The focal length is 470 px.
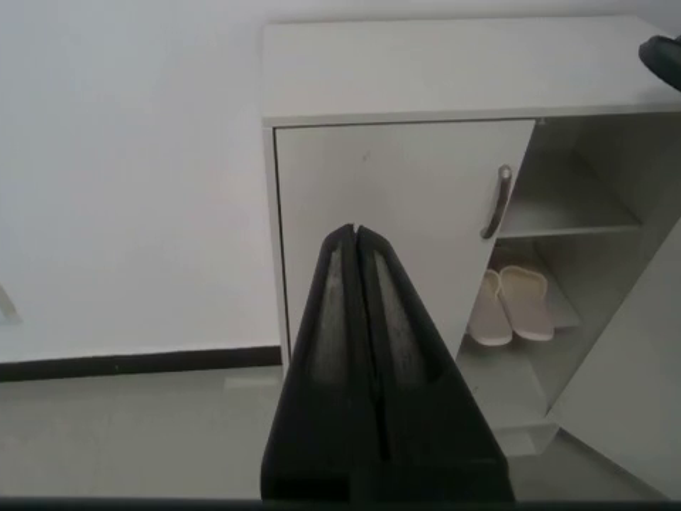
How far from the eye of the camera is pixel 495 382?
3.208ft

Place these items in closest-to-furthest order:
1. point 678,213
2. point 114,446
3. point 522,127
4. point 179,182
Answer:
point 522,127, point 678,213, point 179,182, point 114,446

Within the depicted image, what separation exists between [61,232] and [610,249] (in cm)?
92.0

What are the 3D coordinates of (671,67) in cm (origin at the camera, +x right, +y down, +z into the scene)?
(21.2, -12.0, 30.9)

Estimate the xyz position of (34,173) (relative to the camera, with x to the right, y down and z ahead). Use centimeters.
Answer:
(-49.6, -13.2, 72.8)

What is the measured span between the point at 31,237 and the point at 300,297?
1.892 ft

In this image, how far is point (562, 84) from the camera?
1.525 feet

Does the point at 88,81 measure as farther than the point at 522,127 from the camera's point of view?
Yes

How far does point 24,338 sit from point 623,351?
3.788ft

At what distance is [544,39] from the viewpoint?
0.552 m

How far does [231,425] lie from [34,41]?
799mm

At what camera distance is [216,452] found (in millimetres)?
975

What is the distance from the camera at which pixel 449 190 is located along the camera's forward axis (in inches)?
19.15

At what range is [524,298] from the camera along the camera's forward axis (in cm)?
84.1

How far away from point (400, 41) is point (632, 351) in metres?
0.580

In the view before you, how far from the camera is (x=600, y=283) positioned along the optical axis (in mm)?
766

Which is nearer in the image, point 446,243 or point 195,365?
point 446,243

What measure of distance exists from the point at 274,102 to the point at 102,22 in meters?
0.363

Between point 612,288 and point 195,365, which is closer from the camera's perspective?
point 612,288

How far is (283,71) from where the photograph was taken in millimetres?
473

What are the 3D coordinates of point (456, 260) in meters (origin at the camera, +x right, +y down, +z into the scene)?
(0.136, 0.006, 0.561)

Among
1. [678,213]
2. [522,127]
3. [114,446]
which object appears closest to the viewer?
[522,127]

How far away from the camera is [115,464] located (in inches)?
37.24
